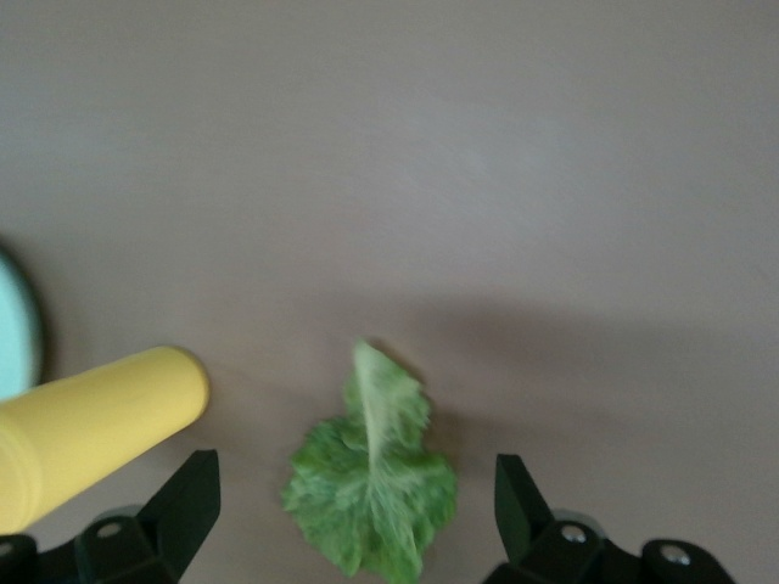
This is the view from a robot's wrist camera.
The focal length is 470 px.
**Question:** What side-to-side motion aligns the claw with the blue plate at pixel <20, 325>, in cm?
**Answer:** The horizontal offset in the image from the tool tip to the blue plate at pixel <20, 325> is 28.4 centimetres to the left.

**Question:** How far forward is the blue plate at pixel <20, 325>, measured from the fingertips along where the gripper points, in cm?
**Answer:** The gripper's remaining advance to be level with the blue plate at pixel <20, 325> is 21.4 centimetres.

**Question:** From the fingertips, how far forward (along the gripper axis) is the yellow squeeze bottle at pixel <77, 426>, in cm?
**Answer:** Counting only the direction the gripper points, the yellow squeeze bottle at pixel <77, 426> is ahead of the jaw tips by 7.9 centimetres.

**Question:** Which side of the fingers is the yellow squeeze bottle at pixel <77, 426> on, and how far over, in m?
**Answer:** The lateral offset of the yellow squeeze bottle at pixel <77, 426> from the gripper fingertips is 0.153 metres to the left.

